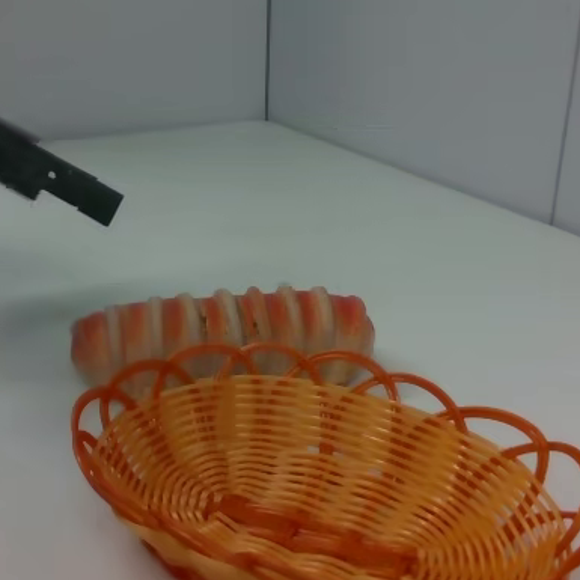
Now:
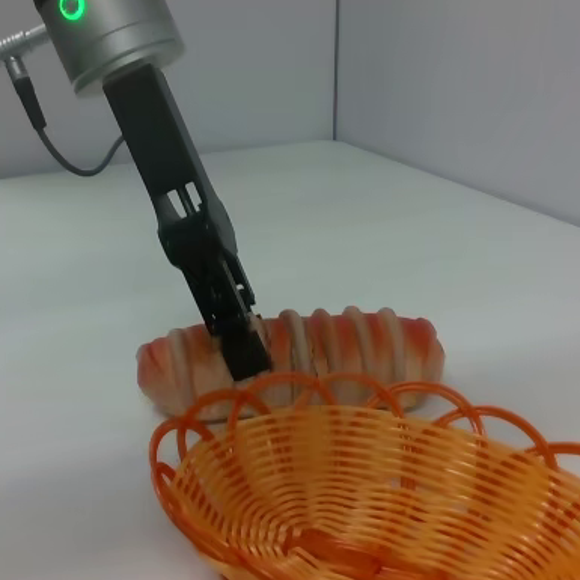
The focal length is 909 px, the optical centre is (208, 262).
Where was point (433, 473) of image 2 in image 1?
[350, 439]
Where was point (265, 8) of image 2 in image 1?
out of view
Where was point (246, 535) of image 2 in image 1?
[167, 501]
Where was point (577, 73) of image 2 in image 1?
[497, 55]
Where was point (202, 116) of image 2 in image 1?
[134, 94]
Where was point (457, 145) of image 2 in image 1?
[383, 125]
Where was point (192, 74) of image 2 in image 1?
[123, 51]
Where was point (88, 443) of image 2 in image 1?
[12, 416]
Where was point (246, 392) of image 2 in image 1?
[169, 362]
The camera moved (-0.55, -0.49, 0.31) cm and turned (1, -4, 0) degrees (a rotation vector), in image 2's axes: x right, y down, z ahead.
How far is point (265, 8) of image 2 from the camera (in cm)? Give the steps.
In image 1: out of view, so can't triangulate
Estimated depth ≈ 96.6 cm
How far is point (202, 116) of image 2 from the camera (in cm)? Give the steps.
In image 1: (134, 94)
Lens distortion: small
Without the rotation = (134, 94) rotated by (-1, 4, 0) degrees = (198, 111)
Shift in y = 111 - 116 = -5 px, too small to triangulate
Estimated depth ≈ 97.6 cm
